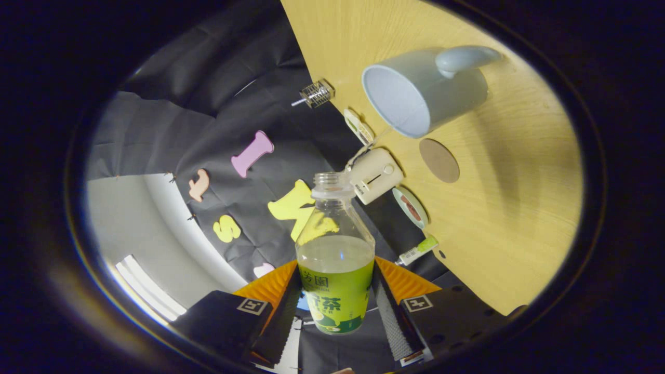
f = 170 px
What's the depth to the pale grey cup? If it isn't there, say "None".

0.064 metres

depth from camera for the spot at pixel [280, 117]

0.754 metres

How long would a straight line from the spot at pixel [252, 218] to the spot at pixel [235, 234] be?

0.186 metres

